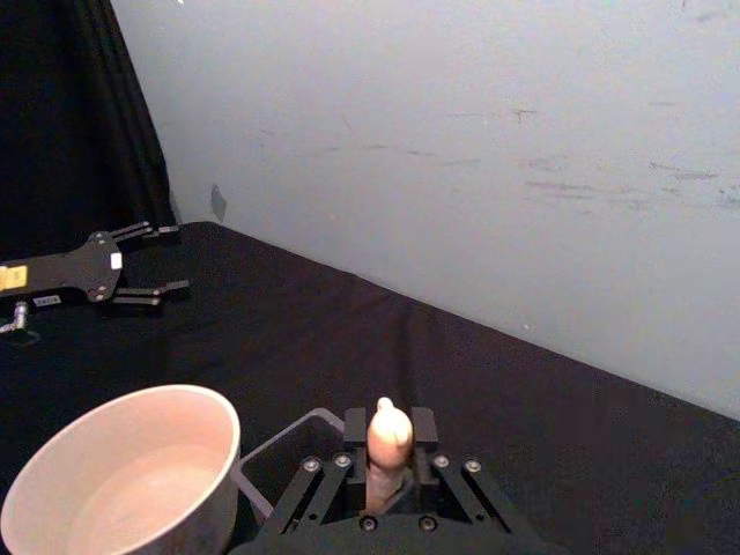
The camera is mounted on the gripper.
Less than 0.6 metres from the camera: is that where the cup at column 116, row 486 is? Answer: Yes
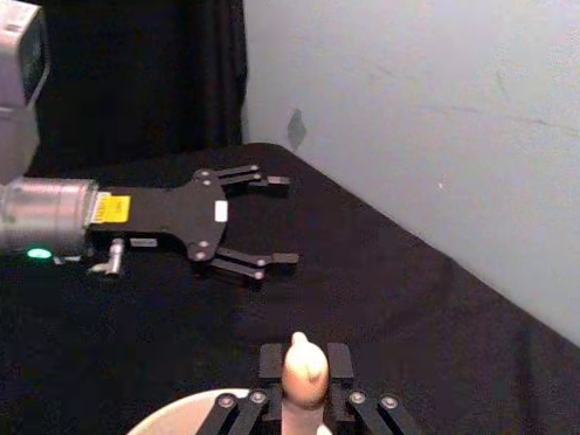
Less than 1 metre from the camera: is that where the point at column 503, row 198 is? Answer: Yes
